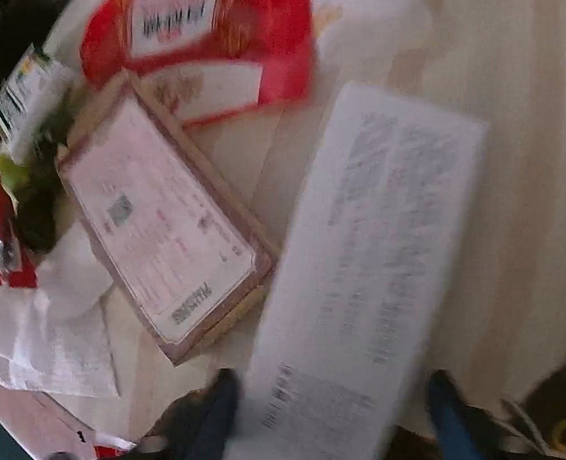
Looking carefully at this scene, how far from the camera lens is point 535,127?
99 millimetres

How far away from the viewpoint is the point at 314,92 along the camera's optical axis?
0.121 metres

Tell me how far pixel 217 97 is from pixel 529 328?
0.143 meters

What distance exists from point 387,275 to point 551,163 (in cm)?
8.1

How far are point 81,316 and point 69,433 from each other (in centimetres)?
7.2

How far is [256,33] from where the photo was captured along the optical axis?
130 mm

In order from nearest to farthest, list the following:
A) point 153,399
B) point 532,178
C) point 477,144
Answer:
point 477,144
point 532,178
point 153,399

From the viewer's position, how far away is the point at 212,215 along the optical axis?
110 millimetres

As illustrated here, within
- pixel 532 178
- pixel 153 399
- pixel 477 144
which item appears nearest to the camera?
pixel 477 144

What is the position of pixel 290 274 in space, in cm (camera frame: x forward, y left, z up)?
(8.3, -0.2, -1.1)

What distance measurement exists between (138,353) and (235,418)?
0.065 m

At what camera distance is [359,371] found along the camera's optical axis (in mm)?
76

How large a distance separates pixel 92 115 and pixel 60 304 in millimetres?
89

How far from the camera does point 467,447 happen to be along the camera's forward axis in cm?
6.3

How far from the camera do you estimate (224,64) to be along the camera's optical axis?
0.133m

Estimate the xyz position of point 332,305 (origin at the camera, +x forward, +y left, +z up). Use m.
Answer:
(0.079, -0.012, -0.018)

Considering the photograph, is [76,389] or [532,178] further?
[76,389]

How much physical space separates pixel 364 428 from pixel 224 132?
11.1 cm

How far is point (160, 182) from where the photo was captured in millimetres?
118

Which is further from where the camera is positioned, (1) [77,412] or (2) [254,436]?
(1) [77,412]

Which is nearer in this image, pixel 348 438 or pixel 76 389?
pixel 348 438

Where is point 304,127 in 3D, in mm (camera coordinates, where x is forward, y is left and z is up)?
(119, -7, 36)

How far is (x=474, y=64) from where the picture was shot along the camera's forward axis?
108 millimetres
